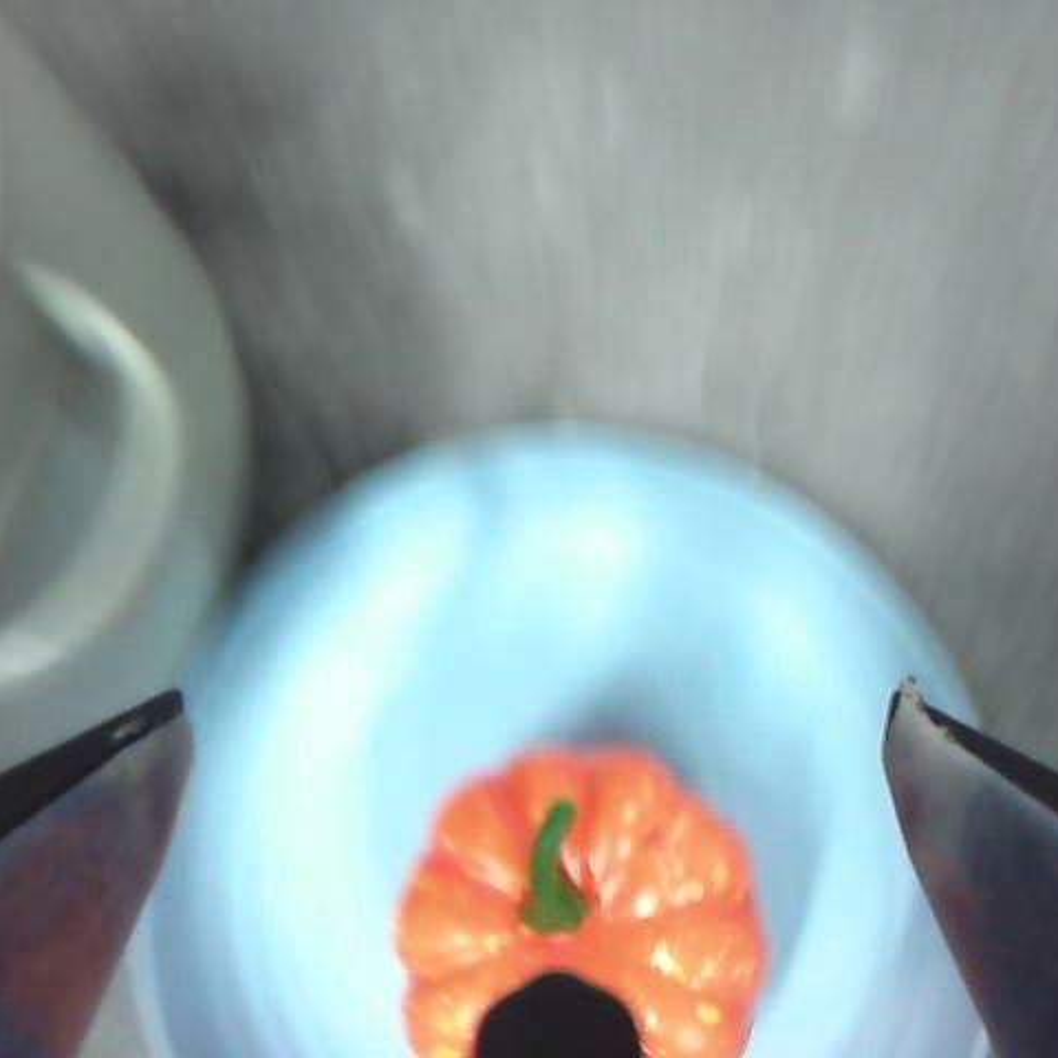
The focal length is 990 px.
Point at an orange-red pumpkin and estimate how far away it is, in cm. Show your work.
Position in the image: (578, 904)
Edge pixels: (402, 902), (757, 902)
Size in pixels = 757 - 402 = 355 px
Real size ≈ 7.2 cm
Depth = focal length · real size / size in pixels = 990 · 7.2 / 355 = 20.1 cm
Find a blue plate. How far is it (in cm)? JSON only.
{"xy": [483, 596], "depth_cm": 27.3}
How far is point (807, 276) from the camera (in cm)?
30.0
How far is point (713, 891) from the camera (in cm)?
19.7
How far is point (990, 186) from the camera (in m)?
0.303
